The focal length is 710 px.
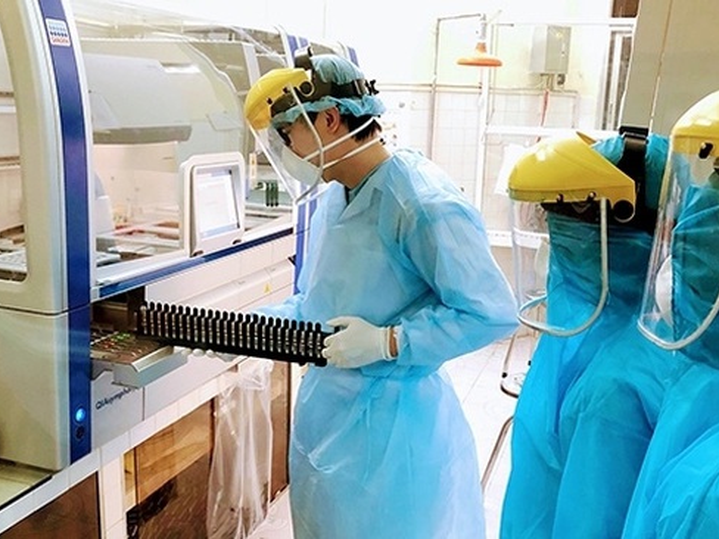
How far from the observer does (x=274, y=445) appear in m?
2.43

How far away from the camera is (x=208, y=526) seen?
2.12 metres

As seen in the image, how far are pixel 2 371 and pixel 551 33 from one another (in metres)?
3.73

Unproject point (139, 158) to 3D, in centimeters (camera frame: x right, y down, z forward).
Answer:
(-56, -28, 179)

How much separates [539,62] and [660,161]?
3494mm

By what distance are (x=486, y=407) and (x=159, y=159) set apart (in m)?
2.29

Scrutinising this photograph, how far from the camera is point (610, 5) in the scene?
4224mm

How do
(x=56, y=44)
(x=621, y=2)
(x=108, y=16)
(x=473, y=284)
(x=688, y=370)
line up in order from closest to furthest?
(x=688, y=370)
(x=56, y=44)
(x=473, y=284)
(x=108, y=16)
(x=621, y=2)

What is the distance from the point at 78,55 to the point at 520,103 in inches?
142

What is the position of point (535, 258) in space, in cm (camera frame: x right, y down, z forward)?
(29, -2, 115)

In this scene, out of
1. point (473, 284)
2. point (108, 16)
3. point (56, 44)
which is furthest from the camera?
point (108, 16)

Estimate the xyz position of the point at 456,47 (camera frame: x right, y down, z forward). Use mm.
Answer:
(589, -1353, 4310)

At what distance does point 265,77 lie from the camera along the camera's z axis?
1423mm

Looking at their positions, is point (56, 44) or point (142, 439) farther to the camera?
point (142, 439)

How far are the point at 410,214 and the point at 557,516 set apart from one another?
0.66 metres

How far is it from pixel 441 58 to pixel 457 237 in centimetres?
322

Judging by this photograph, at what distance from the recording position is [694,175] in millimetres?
738

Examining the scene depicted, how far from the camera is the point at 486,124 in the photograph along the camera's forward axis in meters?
4.05

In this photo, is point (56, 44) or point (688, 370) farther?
point (56, 44)

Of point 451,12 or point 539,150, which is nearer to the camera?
point 539,150

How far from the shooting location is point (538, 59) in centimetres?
420

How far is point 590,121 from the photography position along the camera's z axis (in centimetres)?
434

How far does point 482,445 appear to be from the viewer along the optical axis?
10.4 ft
